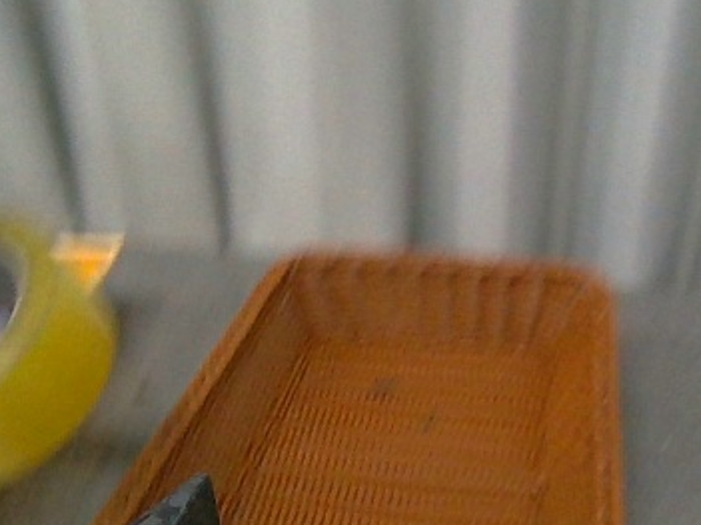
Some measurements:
camera-to-spot at x=376, y=238 distance: 724 mm
deeper object, the spot at x=316, y=118 vs the spot at x=456, y=406: The spot at x=316, y=118
the spot at x=628, y=80 depth value: 618 mm
camera range gap the spot at x=148, y=54 over the spot at x=494, y=424: 182 mm
camera-to-spot at x=184, y=360 distance: 614 mm
